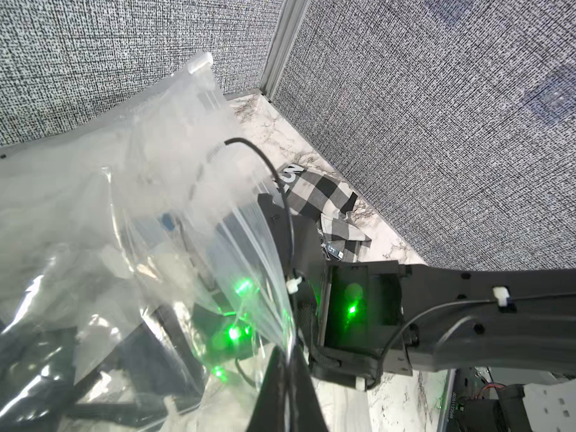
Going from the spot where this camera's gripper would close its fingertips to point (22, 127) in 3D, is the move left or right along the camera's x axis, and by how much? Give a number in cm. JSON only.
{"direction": "left", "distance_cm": 37.2}

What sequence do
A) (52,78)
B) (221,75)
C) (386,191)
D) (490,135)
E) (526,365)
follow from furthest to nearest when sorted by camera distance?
(386,191), (221,75), (490,135), (52,78), (526,365)

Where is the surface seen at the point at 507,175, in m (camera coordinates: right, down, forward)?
(0.428, -0.075, 0.483)

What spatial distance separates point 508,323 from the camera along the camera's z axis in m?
0.131

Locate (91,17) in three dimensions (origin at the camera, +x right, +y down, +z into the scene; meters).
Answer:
(-0.265, -0.250, 0.322)

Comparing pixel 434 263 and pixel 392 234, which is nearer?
pixel 392 234

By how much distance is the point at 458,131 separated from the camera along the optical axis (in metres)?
0.497

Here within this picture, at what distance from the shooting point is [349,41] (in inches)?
21.04

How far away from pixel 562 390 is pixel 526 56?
1.469 feet

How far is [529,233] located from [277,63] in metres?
0.673

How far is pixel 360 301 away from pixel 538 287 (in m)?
0.094

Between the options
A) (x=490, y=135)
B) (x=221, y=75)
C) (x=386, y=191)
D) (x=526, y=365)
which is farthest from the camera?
(x=386, y=191)

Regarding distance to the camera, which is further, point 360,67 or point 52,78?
point 360,67

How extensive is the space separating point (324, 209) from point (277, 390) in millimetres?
431

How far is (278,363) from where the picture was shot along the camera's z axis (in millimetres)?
81

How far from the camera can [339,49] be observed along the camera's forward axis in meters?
0.552

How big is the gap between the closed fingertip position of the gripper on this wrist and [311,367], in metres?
0.084

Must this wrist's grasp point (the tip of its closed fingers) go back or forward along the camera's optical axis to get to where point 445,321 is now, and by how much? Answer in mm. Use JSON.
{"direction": "forward", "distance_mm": 49}

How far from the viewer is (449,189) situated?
552mm

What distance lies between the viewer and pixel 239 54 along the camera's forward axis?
545 mm

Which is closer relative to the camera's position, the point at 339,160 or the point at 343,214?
the point at 343,214

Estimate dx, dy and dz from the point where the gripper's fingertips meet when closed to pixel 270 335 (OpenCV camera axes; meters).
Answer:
(-0.005, -0.004, 0.008)

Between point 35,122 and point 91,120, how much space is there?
71mm

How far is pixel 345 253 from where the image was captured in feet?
1.510

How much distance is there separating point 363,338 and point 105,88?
491 mm

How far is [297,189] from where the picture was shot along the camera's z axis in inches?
18.68

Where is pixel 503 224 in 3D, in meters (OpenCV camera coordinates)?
(0.457, 0.016, 0.523)
